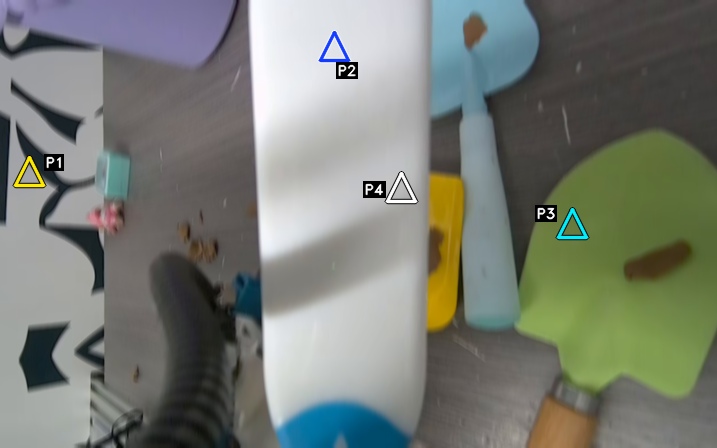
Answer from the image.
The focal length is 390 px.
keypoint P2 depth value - 6.5 centimeters
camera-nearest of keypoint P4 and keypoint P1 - keypoint P4
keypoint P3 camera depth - 18.2 centimeters
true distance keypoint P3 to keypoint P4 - 14.7 centimeters
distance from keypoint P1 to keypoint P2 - 76.8 centimeters
